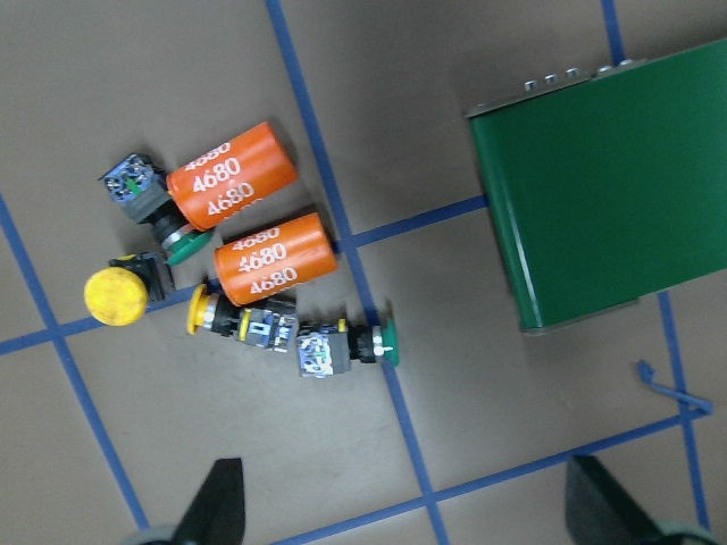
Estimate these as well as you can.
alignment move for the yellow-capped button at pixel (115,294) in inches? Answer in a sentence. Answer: Depth aside, aligning with the yellow-capped button at pixel (115,294) needs a move of 7 inches to the left and 1 inch up.
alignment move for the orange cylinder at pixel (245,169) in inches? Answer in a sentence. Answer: Depth aside, aligning with the orange cylinder at pixel (245,169) needs a move of 4 inches to the left and 4 inches up.
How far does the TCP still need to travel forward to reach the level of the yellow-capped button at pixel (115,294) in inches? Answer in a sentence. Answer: Depth-wise, along the approach, the yellow-capped button at pixel (115,294) lies in front of the fingers by 7 inches.
